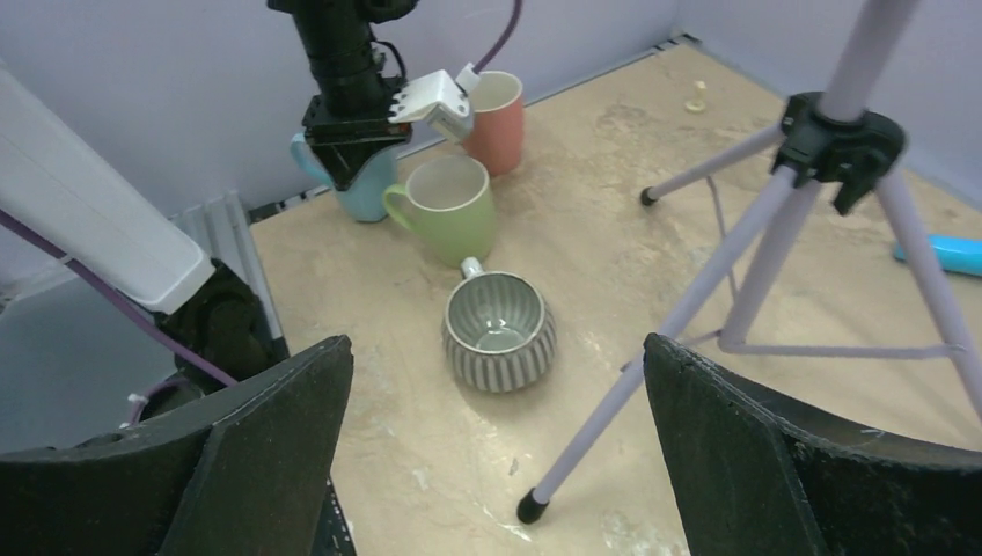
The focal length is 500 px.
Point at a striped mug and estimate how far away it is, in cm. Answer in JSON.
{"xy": [499, 324], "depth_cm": 50.1}
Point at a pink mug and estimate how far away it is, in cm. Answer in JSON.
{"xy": [492, 144], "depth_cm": 59.5}
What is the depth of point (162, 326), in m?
0.366
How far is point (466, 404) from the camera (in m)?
0.458
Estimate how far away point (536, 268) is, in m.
0.545
